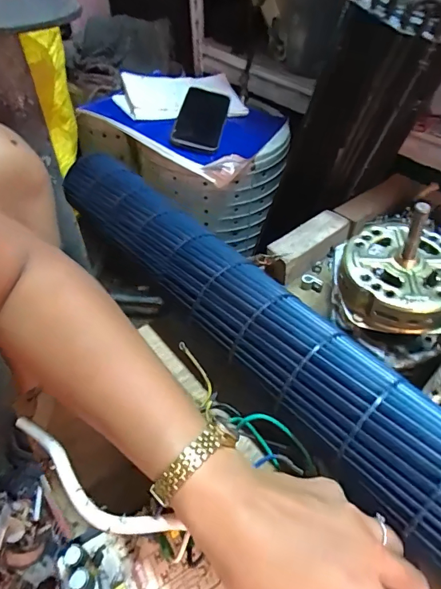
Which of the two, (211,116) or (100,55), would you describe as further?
(100,55)

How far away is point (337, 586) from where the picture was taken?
21.8 cm

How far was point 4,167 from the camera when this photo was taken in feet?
1.309

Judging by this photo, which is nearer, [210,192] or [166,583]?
[166,583]

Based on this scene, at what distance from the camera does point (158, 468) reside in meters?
0.250

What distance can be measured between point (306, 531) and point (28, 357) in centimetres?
20.5

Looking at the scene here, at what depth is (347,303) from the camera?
1.201 feet

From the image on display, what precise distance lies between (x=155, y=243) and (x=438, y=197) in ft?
1.282

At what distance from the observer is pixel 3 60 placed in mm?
509

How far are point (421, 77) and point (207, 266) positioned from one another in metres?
0.307

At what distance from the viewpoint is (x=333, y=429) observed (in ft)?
0.939

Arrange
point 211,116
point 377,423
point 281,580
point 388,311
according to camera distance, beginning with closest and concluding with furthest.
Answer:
point 281,580 < point 377,423 < point 388,311 < point 211,116

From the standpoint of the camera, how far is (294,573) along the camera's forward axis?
0.224 meters

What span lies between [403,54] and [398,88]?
0.035 meters

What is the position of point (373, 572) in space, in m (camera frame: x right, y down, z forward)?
(0.083, 0.149, 0.224)

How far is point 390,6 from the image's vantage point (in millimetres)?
384

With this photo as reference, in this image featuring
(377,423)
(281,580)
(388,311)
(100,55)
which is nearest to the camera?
(281,580)

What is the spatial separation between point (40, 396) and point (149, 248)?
17.0 cm

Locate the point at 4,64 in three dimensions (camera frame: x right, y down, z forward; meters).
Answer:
(-0.269, -0.288, 0.513)

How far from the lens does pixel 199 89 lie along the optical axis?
2.375 ft

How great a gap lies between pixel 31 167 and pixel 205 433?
0.309m

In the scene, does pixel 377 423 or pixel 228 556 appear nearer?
pixel 228 556

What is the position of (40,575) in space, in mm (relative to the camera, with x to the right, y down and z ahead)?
(-229, 359, 569)
